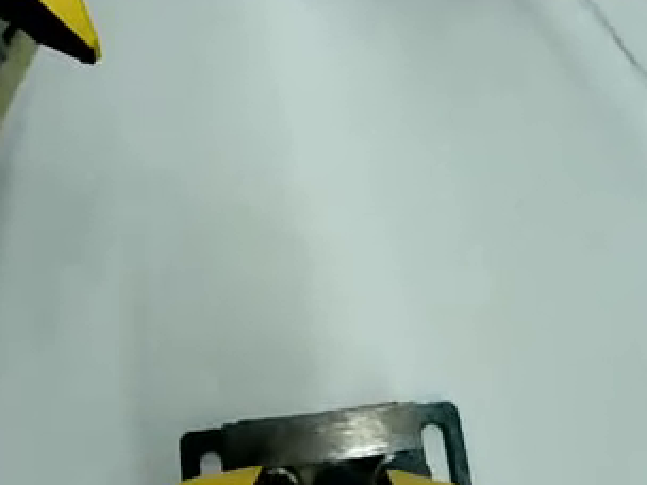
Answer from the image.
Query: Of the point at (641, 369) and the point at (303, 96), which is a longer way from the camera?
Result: the point at (303, 96)
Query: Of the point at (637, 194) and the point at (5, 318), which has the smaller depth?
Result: the point at (5, 318)
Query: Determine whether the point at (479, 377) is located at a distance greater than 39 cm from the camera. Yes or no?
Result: no
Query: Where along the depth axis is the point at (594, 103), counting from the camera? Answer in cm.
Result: 33.9 cm
